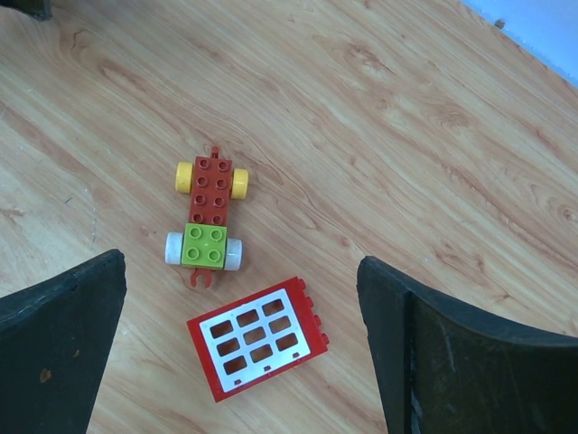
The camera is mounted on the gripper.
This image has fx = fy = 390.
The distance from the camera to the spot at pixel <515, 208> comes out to 425 mm.
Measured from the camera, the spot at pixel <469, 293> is 388 mm away.
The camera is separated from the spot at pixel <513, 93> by 462 mm.
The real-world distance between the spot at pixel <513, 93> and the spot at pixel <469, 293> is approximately 242 mm.
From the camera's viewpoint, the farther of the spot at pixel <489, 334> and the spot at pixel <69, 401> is the spot at pixel <69, 401>.
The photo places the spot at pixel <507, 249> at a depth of 411 mm.
